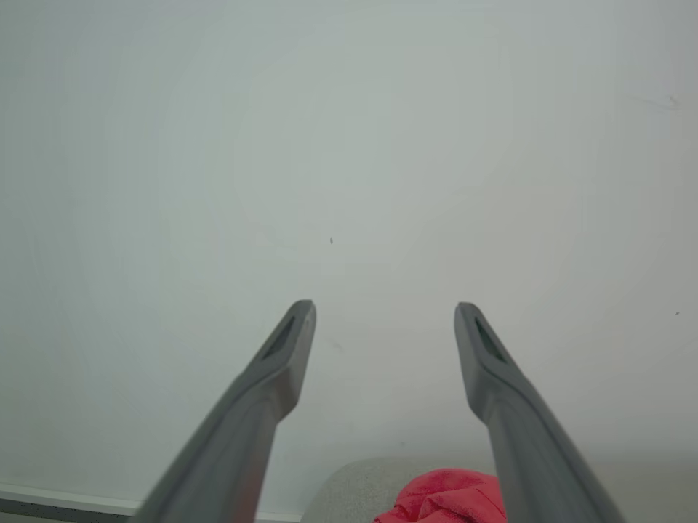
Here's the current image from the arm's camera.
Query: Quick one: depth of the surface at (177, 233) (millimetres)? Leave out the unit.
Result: 438
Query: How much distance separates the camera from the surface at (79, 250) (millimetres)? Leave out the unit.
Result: 459
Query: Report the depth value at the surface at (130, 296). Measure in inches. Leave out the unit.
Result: 17.9
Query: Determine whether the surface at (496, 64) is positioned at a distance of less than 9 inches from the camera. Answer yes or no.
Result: no
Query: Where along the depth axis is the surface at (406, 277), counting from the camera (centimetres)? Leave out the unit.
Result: 40.0
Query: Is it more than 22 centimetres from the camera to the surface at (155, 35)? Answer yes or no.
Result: yes
